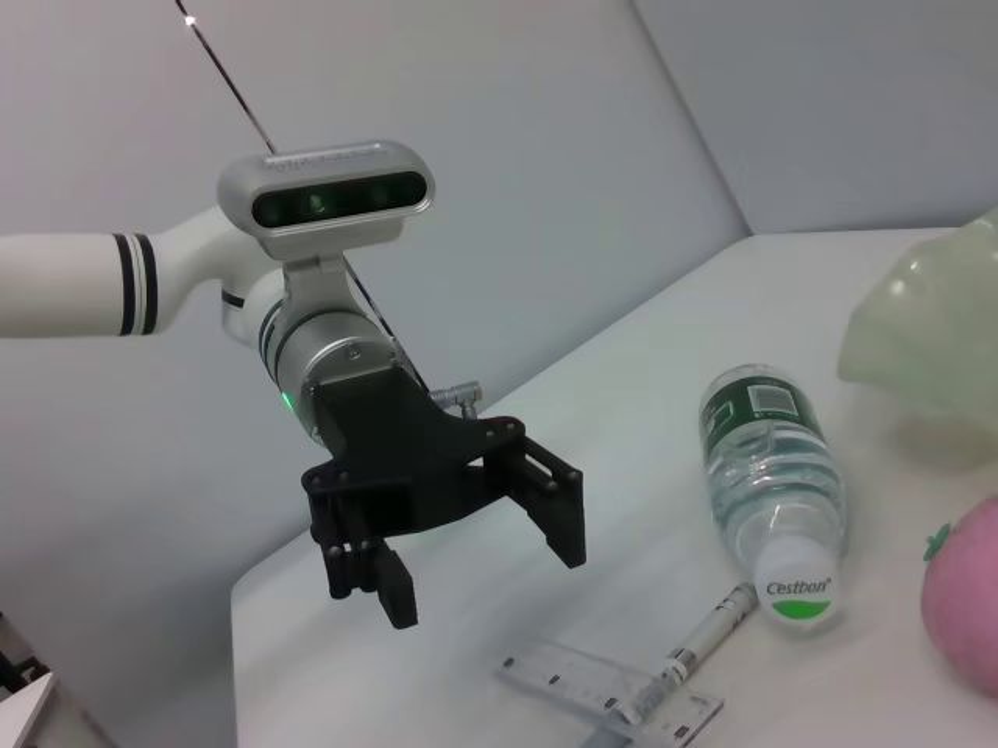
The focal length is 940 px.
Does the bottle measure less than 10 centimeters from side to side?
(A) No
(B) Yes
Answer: (B) Yes
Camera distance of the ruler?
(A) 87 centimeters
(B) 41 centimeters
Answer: (B) 41 centimeters
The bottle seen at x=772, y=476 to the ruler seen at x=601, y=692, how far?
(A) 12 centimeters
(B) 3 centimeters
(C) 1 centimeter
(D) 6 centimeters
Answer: (A) 12 centimeters
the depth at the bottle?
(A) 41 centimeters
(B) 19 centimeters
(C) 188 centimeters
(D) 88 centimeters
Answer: (A) 41 centimeters
